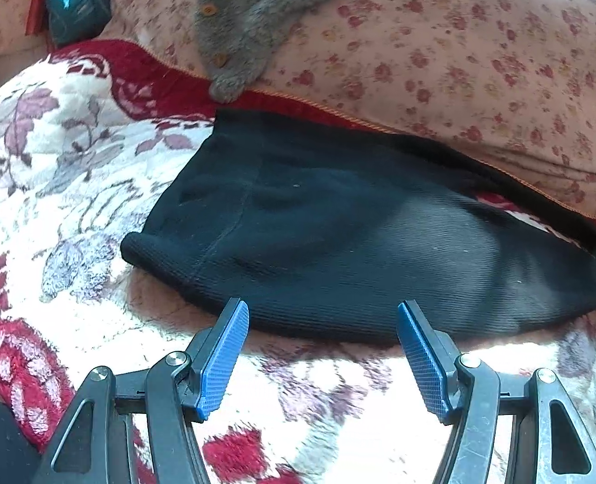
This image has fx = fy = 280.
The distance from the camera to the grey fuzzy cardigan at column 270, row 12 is 304 millimeters.
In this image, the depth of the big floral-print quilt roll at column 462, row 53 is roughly 301 millimeters.
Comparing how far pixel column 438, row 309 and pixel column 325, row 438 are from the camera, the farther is pixel column 438, row 309.
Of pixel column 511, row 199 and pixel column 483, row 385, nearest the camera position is pixel column 483, row 385.
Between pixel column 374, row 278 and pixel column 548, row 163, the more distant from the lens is pixel column 548, row 163.
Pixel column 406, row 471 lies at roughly 98 millimeters from the camera.
